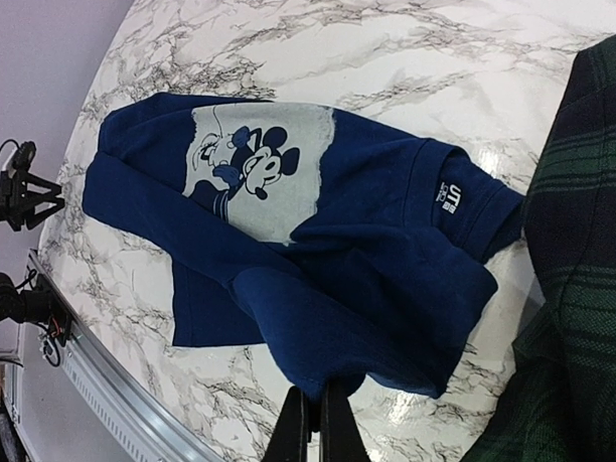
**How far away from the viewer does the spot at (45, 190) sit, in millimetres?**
465 millimetres

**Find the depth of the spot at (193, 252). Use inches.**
13.1 inches

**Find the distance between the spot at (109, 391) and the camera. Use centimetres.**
41.4 centimetres

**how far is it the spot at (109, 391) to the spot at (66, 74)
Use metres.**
0.661 metres

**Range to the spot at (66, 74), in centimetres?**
59.3 centimetres

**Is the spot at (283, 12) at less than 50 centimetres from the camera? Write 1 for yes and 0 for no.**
1

